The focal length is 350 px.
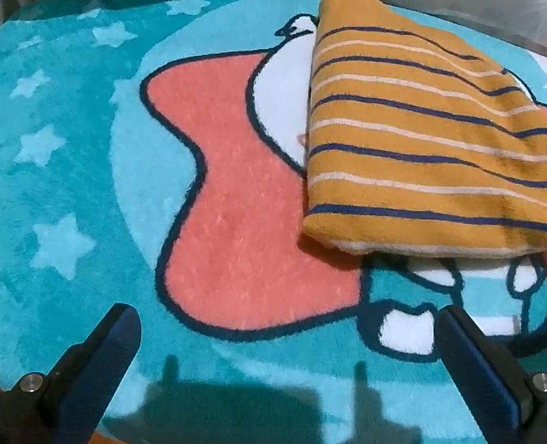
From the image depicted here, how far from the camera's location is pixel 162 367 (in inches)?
7.45

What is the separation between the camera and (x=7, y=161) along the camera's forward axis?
0.849 ft

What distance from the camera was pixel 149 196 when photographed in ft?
0.799

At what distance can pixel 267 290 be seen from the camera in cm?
21.4

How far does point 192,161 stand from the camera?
258 mm

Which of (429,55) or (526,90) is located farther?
(526,90)

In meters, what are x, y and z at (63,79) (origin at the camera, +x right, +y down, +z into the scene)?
(-0.230, -0.150, 0.307)

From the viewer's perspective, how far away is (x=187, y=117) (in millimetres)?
279

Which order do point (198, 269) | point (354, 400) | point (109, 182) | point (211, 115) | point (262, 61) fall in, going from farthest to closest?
point (262, 61)
point (211, 115)
point (109, 182)
point (198, 269)
point (354, 400)

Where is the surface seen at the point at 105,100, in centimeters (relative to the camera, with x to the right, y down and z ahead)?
(-16.0, -11.2, 29.0)

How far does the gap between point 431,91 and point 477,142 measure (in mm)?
51

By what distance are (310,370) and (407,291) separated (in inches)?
3.21

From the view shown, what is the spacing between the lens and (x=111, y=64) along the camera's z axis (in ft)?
1.034

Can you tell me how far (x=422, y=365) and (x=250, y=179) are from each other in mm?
173

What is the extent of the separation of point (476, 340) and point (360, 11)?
0.959 ft

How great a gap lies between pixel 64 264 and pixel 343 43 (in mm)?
272

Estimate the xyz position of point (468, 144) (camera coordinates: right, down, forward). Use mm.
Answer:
(138, -54, 216)

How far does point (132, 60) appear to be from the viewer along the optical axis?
318 millimetres

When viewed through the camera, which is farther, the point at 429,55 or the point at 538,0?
the point at 538,0

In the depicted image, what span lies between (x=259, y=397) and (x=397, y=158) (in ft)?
0.551

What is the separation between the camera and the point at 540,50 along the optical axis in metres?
0.361

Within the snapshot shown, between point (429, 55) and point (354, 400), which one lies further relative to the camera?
point (429, 55)

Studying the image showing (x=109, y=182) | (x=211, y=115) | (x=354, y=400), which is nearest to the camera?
(x=354, y=400)
